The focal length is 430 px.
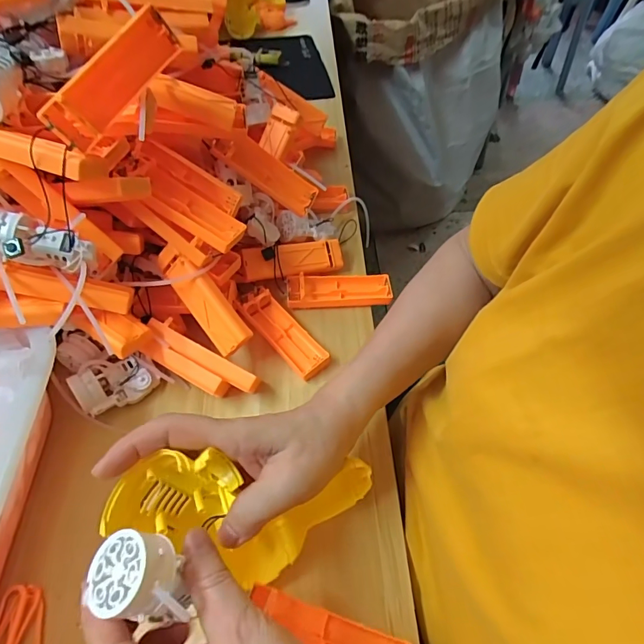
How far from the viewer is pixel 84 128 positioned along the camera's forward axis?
11.16 inches

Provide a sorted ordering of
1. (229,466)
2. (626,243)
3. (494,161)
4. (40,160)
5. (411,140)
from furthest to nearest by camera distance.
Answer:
(494,161)
(411,140)
(40,160)
(229,466)
(626,243)

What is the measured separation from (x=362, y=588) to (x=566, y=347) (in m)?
0.221

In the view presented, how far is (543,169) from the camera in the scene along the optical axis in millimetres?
288

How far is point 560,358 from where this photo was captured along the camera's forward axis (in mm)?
211

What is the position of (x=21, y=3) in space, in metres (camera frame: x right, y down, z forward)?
(-0.233, -0.247, 0.334)

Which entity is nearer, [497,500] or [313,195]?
[497,500]

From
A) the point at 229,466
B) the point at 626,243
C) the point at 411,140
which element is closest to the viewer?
the point at 626,243

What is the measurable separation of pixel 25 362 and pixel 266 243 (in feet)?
0.745

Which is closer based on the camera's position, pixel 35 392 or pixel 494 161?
pixel 35 392

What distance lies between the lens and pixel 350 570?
0.313m

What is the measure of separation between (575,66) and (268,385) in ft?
8.195

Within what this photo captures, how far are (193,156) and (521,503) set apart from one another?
0.380m

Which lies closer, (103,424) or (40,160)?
(40,160)

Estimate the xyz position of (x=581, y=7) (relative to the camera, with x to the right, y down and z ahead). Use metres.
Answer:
(1.203, -1.454, 1.994)

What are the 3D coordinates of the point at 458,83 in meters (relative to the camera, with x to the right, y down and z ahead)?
(0.373, -0.652, 1.179)

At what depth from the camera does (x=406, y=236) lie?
150.5 cm

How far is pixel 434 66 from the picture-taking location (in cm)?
111.1

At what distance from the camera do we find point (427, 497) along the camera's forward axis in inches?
12.19

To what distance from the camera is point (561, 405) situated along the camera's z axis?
20.3 centimetres

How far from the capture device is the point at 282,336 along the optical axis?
0.425 meters

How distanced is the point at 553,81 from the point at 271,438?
2.494m

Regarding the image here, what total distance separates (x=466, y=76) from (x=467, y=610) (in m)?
1.282
